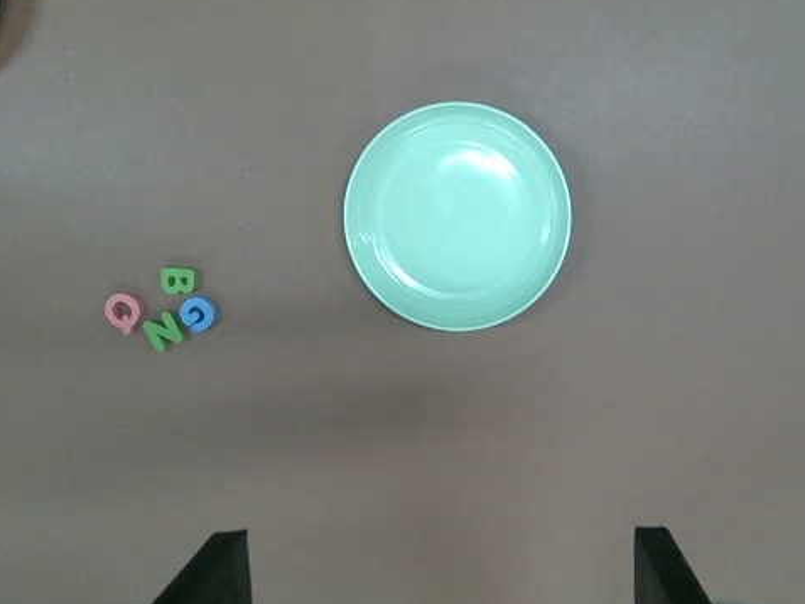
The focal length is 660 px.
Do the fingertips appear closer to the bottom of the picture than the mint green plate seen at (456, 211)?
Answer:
yes
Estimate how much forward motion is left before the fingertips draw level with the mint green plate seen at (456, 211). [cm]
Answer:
43.9
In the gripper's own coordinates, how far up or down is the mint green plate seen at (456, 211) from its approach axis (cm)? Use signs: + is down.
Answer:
-9.2
